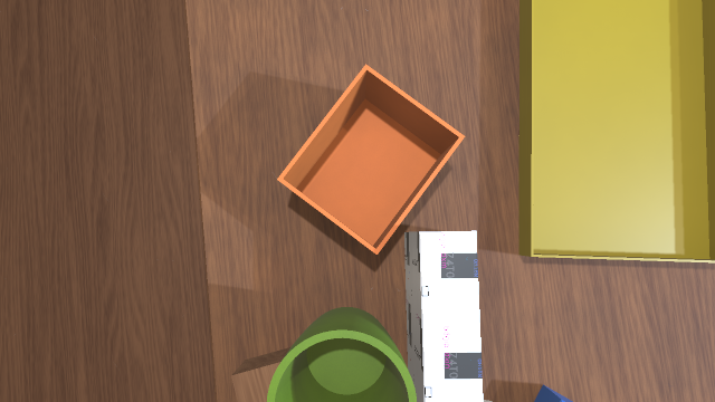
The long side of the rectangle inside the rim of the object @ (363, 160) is 9.1 cm.
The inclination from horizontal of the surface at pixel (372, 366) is 0°.
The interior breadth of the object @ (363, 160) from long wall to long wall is 7.6 cm.
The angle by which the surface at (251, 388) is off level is 0°.
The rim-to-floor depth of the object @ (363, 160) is 6.0 cm.
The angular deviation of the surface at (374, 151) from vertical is 90°.
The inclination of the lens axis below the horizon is 86°.
